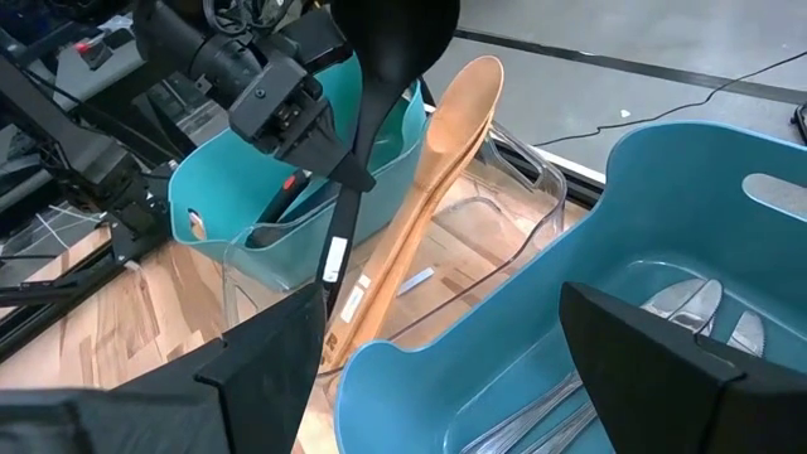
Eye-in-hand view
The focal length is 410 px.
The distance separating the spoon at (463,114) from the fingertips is 25.6 centimeters.
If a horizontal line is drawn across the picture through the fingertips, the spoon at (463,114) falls above it.
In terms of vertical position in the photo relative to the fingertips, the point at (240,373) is further down.
